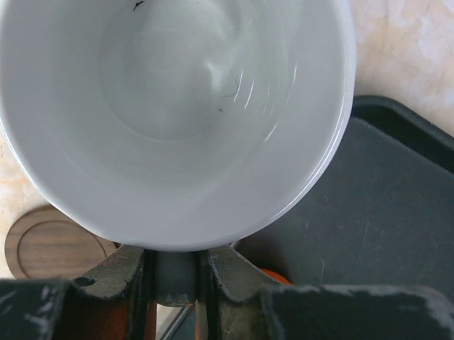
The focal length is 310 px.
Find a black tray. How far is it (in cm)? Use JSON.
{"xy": [389, 224], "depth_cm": 23.3}
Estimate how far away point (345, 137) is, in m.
0.209
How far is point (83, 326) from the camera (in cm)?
3.6
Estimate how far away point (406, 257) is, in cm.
24.3
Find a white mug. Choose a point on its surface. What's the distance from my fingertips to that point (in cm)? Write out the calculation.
Where the fingertips would meet: at (178, 219), depth: about 14.9 cm
White mug: at (171, 103), depth: about 14.0 cm
Ahead = object depth - fingertip depth = 14.0 - 14.9 = -0.9 cm
Right of the fingertips: about -0.3 cm
Down from the fingertips: about -5.3 cm
Distance = sqrt(ahead^2 + right^2 + down^2) = sqrt((-0.9)^2 + (-0.3)^2 + (-5.3)^2) = 5.4 cm
